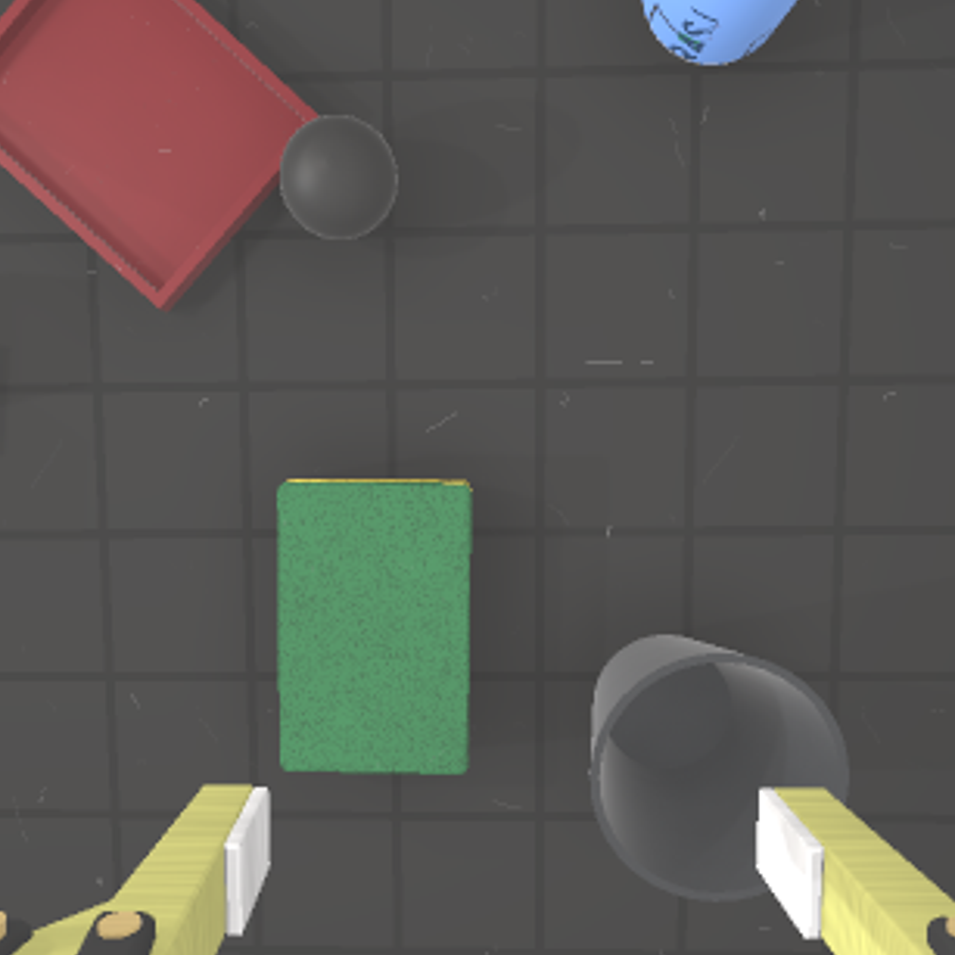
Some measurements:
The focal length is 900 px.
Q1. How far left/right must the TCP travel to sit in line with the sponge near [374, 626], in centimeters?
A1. Lining my fingers up with the sponge near [374, 626] takes a sideways move of 3.8 cm to the left.

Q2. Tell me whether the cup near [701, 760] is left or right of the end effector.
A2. To reach the cup near [701, 760], the hand has to go right.

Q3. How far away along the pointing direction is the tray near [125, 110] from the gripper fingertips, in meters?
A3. The along-axis distance from the fingertips to the tray near [125, 110] works out to 0.221 m.

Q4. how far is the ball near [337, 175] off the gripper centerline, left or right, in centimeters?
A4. The sideways correction needed to align the end effector with the ball near [337, 175] is 4.8 cm to the left.

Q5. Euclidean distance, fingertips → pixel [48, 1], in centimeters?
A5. Straight-line range from the fingertips to pixel [48, 1]: 35.4 cm.

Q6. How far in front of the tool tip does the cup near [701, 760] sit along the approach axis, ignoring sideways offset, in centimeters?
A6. Moving straight along its axis, the tool tip reaches the level of the cup near [701, 760] after 21.1 cm.

